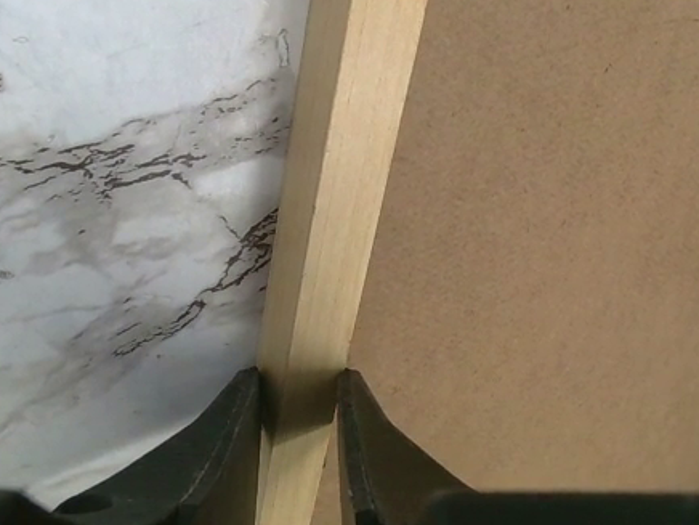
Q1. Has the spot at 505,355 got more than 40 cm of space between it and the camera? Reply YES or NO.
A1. NO

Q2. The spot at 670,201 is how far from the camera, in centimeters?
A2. about 19.2 cm

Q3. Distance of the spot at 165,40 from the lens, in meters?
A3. about 0.108 m

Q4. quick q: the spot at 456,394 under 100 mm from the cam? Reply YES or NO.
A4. NO

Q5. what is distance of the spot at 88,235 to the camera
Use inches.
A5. about 4.6 in

